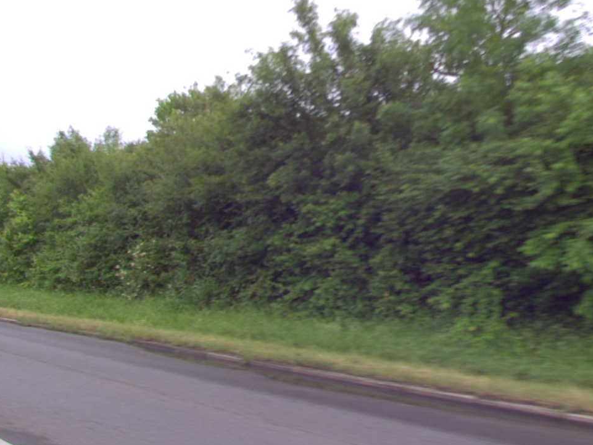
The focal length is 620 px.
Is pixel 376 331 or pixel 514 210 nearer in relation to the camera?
pixel 514 210

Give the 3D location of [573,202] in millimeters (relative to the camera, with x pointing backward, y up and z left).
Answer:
(-9081, 299, -4217)

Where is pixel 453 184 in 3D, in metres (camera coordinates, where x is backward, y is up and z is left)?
(-10.90, 0.65, -2.83)

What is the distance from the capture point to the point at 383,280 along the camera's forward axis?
42.7 feet

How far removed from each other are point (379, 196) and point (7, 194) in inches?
879

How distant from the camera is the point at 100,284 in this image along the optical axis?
2199 centimetres

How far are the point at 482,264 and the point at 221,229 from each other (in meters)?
8.56

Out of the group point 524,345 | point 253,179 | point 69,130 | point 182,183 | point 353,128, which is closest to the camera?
point 524,345

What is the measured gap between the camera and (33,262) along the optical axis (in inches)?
1047

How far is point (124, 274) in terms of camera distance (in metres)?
19.7

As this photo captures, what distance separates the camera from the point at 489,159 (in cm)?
1083

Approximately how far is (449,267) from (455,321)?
104 cm

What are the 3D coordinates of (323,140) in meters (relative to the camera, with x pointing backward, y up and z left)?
(-15.65, 2.02, -0.72)

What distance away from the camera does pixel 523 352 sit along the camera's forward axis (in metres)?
9.27

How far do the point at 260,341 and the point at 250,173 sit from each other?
525 centimetres

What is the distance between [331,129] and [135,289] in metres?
8.17

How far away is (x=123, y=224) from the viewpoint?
68.9ft

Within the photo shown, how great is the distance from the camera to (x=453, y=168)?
10.6m

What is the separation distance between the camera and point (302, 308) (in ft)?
50.2

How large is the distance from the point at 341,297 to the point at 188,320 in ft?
14.0

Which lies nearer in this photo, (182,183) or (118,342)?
(118,342)

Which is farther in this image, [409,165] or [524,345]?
[409,165]

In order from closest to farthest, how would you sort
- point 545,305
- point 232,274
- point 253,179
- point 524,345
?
point 524,345 → point 545,305 → point 253,179 → point 232,274
